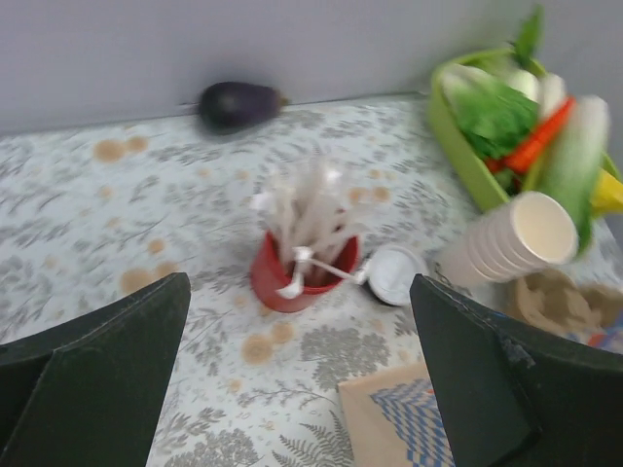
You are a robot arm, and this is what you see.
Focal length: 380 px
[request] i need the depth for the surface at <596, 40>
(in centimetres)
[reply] Somewhere near 74.2 centimetres.
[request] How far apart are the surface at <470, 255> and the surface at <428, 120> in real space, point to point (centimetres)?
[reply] It comes to 31.4 centimetres.
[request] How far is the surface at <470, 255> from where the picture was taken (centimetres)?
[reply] About 50.2 centimetres.
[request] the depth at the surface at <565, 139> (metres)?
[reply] Somewhere near 0.599 metres.
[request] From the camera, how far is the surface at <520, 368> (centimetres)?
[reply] 7.6 centimetres.
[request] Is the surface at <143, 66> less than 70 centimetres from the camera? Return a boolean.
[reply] true
